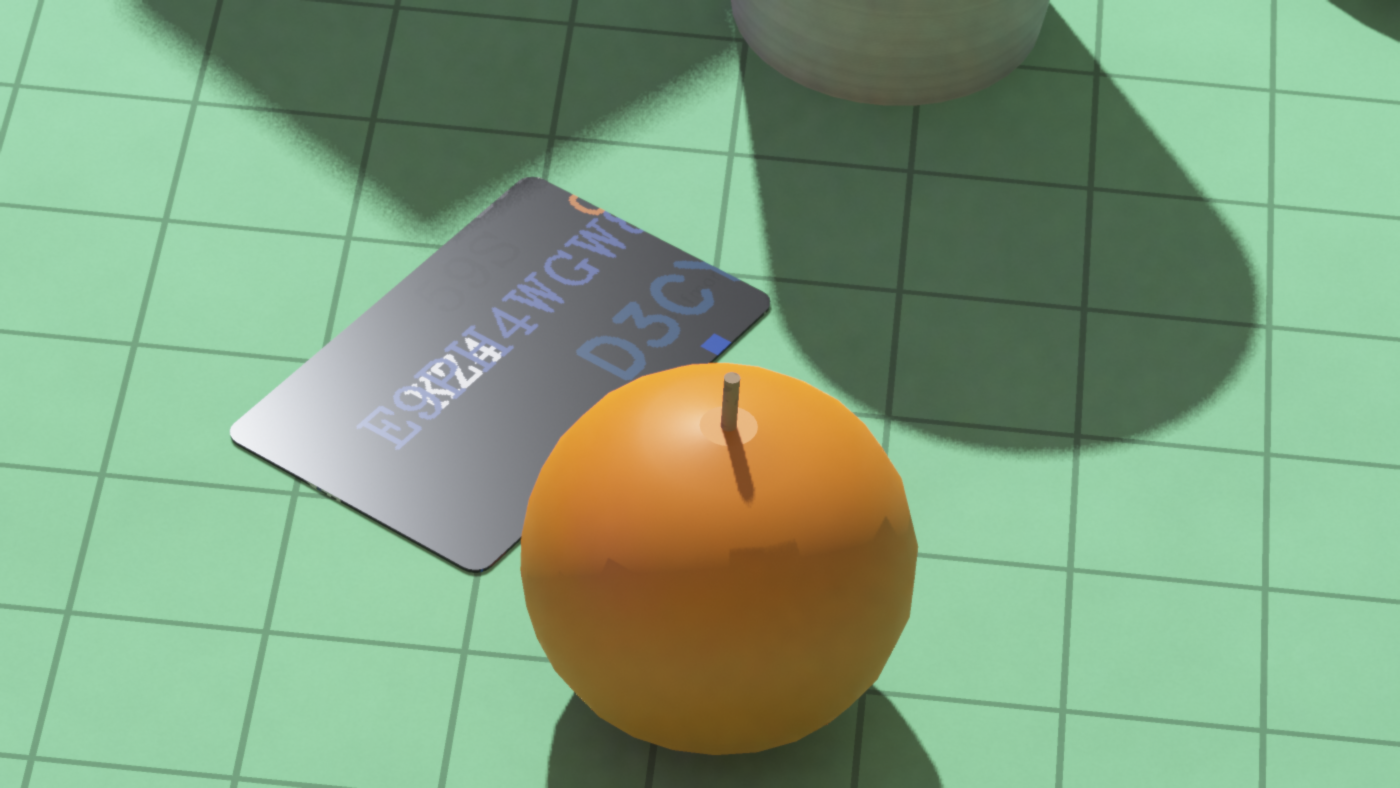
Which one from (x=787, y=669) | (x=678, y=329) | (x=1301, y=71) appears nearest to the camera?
(x=787, y=669)

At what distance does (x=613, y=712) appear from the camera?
0.815 metres

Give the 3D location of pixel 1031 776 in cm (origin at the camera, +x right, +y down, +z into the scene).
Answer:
(5.3, 6.1, 83.6)

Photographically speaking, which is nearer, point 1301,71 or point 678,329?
point 678,329

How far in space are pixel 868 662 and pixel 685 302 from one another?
11.7 cm

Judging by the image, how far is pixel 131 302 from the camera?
906 millimetres

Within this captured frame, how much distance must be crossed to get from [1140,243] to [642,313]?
9.1 centimetres

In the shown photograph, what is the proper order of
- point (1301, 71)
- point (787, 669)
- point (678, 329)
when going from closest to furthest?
point (787, 669)
point (678, 329)
point (1301, 71)

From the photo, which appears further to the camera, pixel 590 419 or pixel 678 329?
pixel 678 329

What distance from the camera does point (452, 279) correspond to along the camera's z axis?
91.3cm

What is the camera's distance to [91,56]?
954 millimetres

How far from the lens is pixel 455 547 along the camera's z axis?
86.5cm

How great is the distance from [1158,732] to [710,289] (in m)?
0.124

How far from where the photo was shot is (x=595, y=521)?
80.4cm

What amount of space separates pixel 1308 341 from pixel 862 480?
0.133 m

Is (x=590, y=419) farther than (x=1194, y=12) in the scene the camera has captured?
No

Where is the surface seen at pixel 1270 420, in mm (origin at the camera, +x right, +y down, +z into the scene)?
(97, 5, 899)

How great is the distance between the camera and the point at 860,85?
95.1 cm

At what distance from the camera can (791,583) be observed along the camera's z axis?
31.43 inches

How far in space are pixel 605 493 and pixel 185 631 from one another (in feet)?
0.281

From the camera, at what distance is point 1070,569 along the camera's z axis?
2.854ft

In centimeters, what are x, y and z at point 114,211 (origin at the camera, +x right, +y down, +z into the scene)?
(-10.3, -3.2, 92.3)

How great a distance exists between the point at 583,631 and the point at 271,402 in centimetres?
10.4
